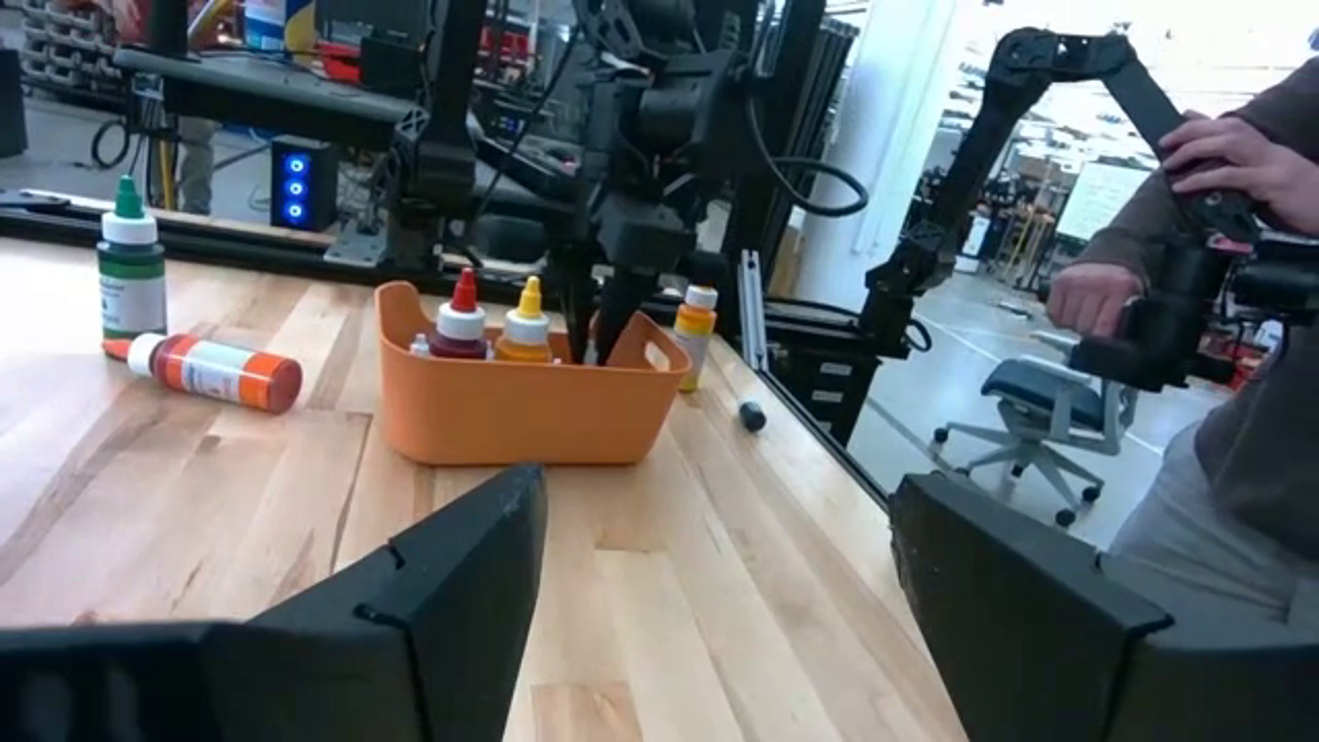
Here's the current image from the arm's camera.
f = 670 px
Sliding the orange-labelled bottle seen at column 244, row 378 over to the green-capped bottle seen at column 130, row 254 would move it in the image in this vertical direction: up.
The yellow bottle seen at column 524, row 341, compared to the orange-labelled bottle seen at column 244, row 378, appears on the right side in the image.
direction to move the yellow bottle seen at column 524, row 341 to reach the green-capped bottle seen at column 130, row 254, left or right: left
